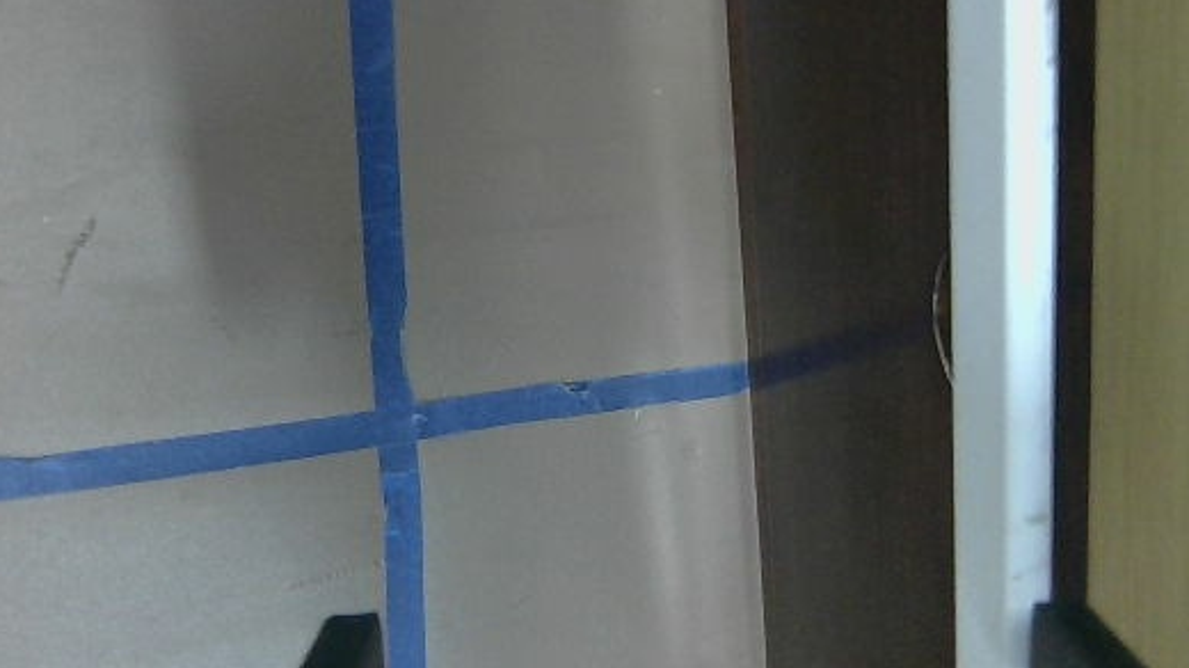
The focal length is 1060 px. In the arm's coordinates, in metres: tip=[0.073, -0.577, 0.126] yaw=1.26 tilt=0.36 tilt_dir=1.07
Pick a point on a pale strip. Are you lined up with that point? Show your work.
Pale strip: at (1183, 154)
Spot straight below the gripper: (483, 372)
Error right in the picture ≈ 0.071 m
Error up in the picture ≈ 0.069 m
Picture right, in the arm's axes = (cos(yaw), sin(yaw)) = (cos(1.26), sin(1.26)) = (0.306, 0.952)
Picture up, in the arm's axes = (-sin(yaw), cos(yaw)) = (-0.952, 0.306)
Move = error right * picture right + error up * picture up = 0.071 * (0.306, 0.952) + 0.069 * (-0.952, 0.306) = (-0.044, 0.089) m
Goal = tip + move = (0.073, -0.577) + (-0.044, 0.089) = (0.029, -0.488) m
Distance to move = sqrt((-0.044)^2 + 0.089^2) = 0.099 m
Lined up (within 0.02 m)? 0.099 >= 0.02, so no
